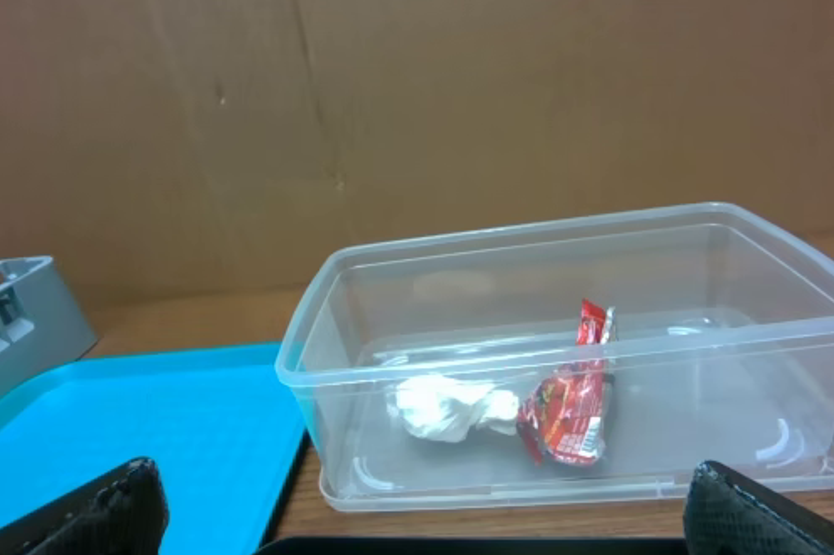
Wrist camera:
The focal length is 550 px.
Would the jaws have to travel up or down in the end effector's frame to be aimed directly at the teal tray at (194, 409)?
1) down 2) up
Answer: 1
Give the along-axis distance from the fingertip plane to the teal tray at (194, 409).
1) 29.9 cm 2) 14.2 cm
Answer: 1
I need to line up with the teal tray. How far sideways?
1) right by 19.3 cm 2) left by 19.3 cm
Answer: 2
